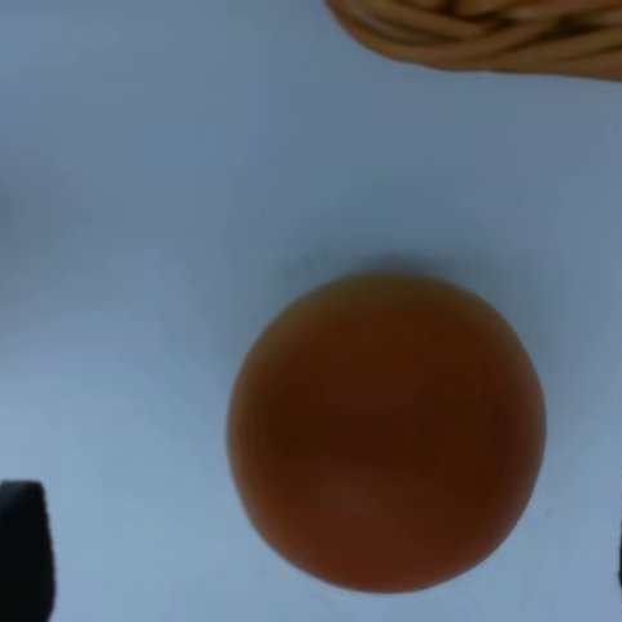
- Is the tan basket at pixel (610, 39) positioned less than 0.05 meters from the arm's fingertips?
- No.
